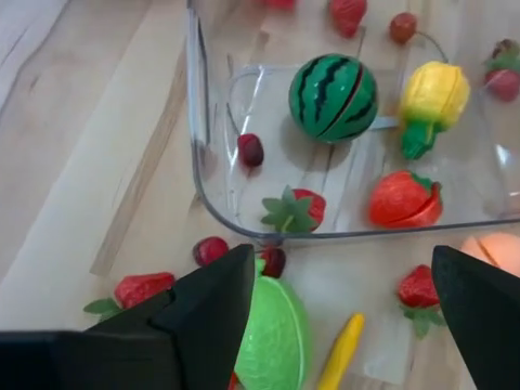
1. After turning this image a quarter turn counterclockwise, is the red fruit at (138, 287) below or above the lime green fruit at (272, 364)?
Below.
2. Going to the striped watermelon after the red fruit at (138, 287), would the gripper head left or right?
Right.
